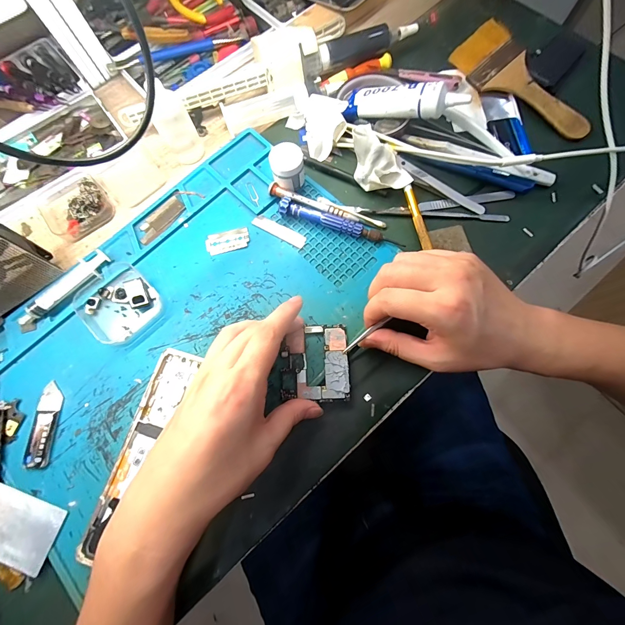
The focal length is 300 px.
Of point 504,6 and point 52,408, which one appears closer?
point 52,408

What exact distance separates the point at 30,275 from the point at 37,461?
0.535 feet

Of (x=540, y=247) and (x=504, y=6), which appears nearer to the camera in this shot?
(x=540, y=247)

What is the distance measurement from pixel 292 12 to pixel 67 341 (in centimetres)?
46.0

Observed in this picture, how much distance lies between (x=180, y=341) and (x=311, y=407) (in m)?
0.133

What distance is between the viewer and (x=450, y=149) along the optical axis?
315mm

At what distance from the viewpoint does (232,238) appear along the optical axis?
0.994ft

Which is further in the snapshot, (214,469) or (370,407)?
(370,407)

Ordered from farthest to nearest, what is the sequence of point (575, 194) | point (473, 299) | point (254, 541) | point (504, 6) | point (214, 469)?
1. point (504, 6)
2. point (575, 194)
3. point (254, 541)
4. point (473, 299)
5. point (214, 469)

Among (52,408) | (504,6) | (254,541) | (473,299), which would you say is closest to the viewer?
(473,299)

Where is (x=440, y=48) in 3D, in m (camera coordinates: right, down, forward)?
(0.154, -0.318, 0.366)

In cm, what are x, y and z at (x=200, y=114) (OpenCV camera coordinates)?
(-13.1, -23.1, 35.5)

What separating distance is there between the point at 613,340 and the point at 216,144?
0.414 meters

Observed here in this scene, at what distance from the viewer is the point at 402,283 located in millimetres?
226

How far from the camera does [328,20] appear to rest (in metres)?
0.363

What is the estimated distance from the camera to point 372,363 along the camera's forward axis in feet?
0.869

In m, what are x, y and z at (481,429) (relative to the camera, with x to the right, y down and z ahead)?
(0.262, 0.182, 0.472)

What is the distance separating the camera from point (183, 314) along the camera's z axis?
0.284 metres

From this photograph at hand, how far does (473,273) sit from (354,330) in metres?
0.104

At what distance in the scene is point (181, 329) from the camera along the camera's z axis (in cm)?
27.9

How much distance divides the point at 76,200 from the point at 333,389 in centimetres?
31.6

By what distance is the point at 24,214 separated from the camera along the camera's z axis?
1.059 ft

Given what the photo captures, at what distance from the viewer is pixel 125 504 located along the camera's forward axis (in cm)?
17.9
